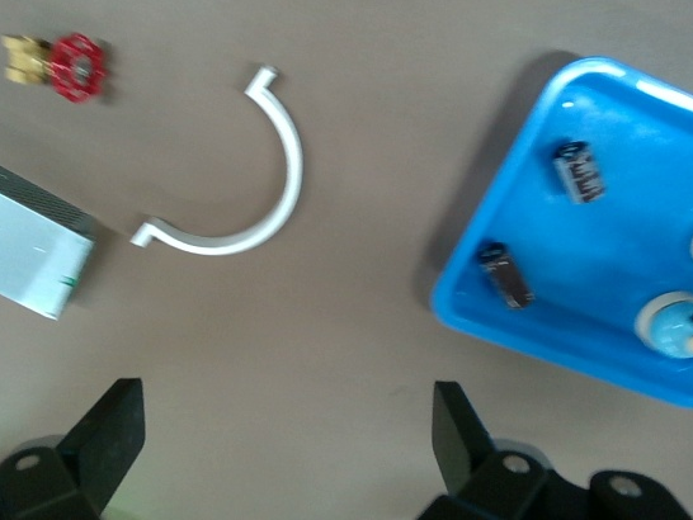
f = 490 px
Given the gripper's current pointing direction, how far ahead of the fingertips is the grey metal box at column 4, row 241?
Answer: 26.9 centimetres
How far must the end effector move forward until its tips are level with the red valve at column 74, row 66?
Answer: 22.1 centimetres
Given the wrist camera frame, should the end effector be moved up or down to point directly at the red valve at column 74, row 66?
Answer: up
How much do the fingers need to go left or right to get in line with the red valve at column 74, row 66?
Answer: left 17.6 centimetres
What lateral offset separates the grey metal box at column 4, row 241 from the gripper's fingertips?
Answer: left 26.8 centimetres
